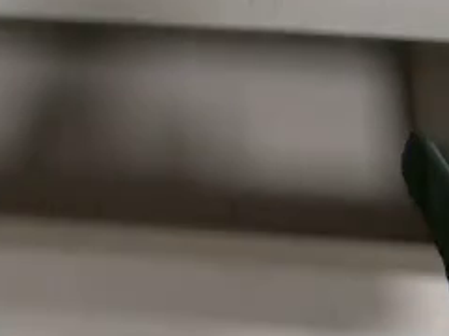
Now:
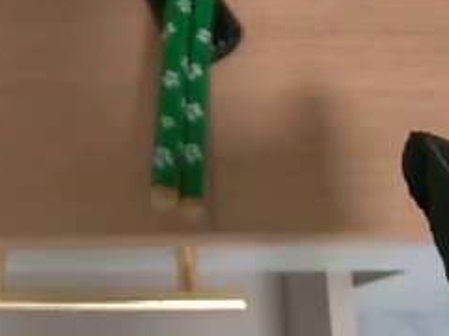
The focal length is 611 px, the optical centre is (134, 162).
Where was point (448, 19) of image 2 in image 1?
out of view
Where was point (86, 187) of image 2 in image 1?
out of view
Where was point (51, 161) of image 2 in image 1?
out of view
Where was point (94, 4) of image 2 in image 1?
out of view
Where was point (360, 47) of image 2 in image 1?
out of view
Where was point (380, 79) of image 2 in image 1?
out of view
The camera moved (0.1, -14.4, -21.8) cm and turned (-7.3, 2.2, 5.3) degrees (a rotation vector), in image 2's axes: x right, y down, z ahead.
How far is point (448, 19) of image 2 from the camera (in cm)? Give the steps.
Match in image 1: out of view, so can't triangulate
Estimated depth ~ 19.3 cm
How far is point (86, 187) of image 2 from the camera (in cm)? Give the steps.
Match in image 1: out of view, so can't triangulate
Estimated depth ~ 17.7 cm
